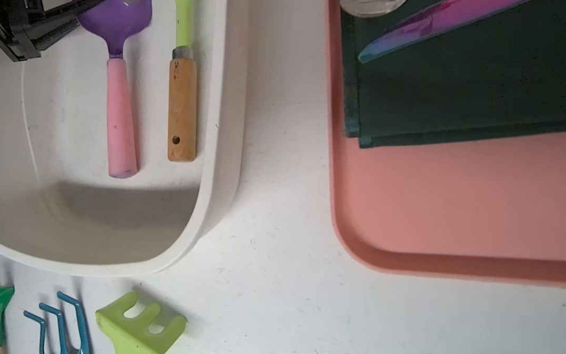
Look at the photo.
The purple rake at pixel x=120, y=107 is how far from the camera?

30.6 cm

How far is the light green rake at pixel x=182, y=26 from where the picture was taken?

28.9 cm

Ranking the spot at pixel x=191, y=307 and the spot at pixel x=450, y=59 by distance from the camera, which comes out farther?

the spot at pixel x=191, y=307

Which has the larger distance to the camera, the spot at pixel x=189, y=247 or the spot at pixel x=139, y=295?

the spot at pixel x=139, y=295

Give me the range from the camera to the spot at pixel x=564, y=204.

21.4 cm

